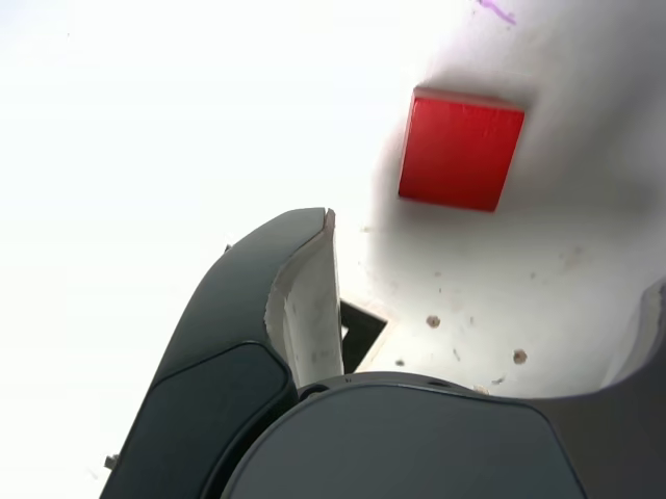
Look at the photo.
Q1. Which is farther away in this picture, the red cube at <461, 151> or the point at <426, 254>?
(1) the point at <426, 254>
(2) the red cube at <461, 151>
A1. (1) the point at <426, 254>

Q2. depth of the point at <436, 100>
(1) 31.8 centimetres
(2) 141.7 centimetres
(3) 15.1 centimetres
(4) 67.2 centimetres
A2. (3) 15.1 centimetres

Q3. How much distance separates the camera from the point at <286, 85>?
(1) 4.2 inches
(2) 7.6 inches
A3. (2) 7.6 inches

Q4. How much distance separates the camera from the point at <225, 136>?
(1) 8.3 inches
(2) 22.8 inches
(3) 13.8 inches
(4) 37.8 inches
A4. (1) 8.3 inches

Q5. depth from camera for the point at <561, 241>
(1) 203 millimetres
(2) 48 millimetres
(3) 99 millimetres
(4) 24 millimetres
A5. (1) 203 millimetres

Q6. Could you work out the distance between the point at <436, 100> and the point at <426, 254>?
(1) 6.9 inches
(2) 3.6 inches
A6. (2) 3.6 inches

